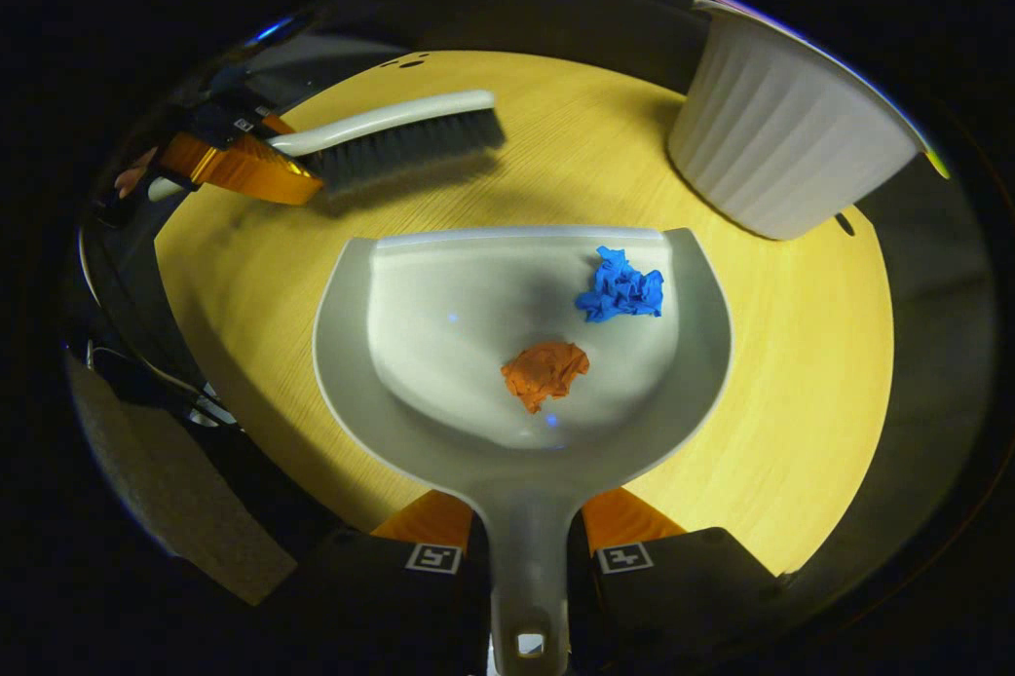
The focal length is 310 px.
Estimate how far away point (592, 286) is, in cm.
18.0
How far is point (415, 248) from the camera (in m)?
0.18
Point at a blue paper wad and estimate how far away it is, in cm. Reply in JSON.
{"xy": [620, 286], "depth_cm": 17.1}
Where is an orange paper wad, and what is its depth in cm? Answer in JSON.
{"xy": [545, 372], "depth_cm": 16.9}
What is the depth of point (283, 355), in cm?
19.4
